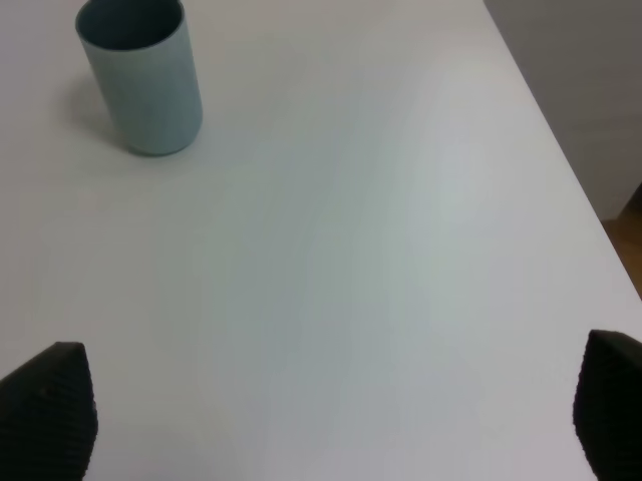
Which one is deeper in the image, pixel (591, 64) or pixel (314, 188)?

Pixel (591, 64) is more distant.

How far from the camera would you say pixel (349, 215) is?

It's 44.8 cm away.

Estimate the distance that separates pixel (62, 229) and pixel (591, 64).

Straight line: 80.2 cm.

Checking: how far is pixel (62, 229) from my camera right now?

Roughly 42.5 cm from the viewpoint.

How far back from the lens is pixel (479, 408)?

I'd say 36.1 cm.

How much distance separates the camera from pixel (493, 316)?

It's roughly 40.0 cm from the lens.

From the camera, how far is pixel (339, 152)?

Looks like 48.8 cm.

